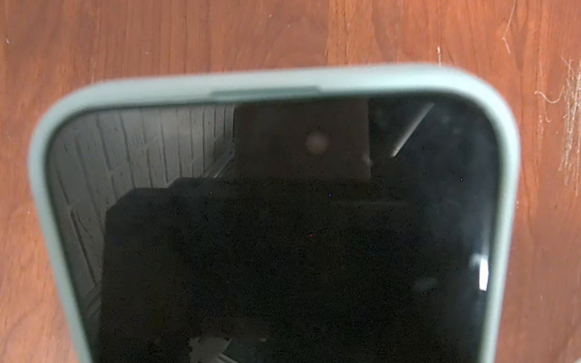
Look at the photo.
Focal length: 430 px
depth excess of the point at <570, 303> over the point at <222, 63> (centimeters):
13
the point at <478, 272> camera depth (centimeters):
7
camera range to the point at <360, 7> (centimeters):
28
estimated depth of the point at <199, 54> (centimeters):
24
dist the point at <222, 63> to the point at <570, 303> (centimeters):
36
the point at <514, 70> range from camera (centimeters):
34
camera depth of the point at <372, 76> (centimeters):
6
